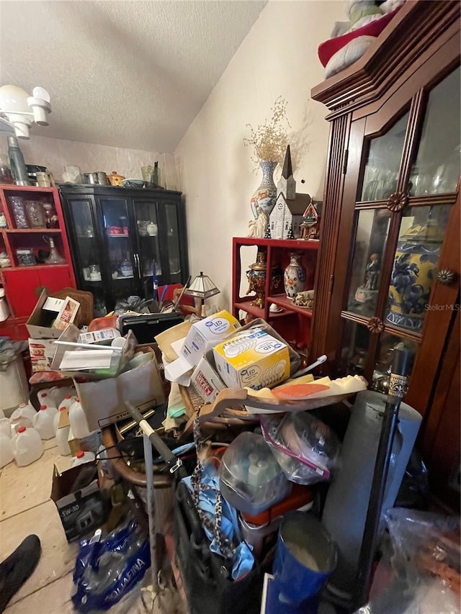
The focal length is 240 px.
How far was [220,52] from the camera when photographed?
4.46ft

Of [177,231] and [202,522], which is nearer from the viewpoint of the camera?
[202,522]

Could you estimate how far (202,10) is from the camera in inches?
44.5

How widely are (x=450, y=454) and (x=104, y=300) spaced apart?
236cm

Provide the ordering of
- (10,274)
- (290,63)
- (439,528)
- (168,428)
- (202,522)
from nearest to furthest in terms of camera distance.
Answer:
(439,528), (202,522), (168,428), (290,63), (10,274)

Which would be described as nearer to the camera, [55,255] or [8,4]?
[8,4]

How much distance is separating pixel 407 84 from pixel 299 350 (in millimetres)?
926

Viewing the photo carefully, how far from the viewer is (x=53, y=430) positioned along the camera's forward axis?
1.60 meters

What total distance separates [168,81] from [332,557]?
2275 mm

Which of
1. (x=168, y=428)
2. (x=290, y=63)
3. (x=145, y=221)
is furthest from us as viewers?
(x=145, y=221)

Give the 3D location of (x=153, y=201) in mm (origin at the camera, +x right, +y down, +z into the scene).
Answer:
(-695, -944, 2178)

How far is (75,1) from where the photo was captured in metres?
1.09

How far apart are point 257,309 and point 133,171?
207 centimetres

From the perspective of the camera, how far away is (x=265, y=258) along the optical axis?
1.16 m

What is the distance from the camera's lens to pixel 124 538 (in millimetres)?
962

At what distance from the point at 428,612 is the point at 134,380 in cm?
94

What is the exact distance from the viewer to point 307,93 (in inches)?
39.8

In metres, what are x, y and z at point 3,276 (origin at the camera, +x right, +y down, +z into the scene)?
(-1.67, -0.23, 1.79)

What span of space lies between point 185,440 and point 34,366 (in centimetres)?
139

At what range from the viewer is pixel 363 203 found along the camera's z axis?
569mm

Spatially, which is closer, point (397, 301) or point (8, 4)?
point (397, 301)

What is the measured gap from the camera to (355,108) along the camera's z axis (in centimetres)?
55

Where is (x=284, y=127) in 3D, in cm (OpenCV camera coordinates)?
(25, -84, 113)
